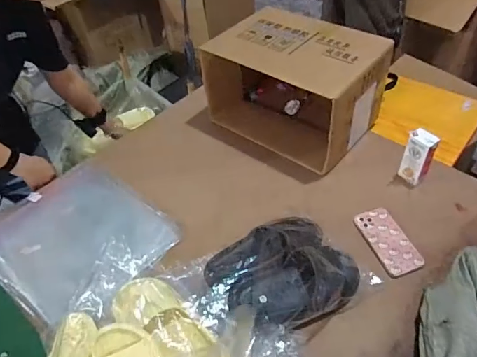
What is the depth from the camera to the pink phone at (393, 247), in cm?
84.0
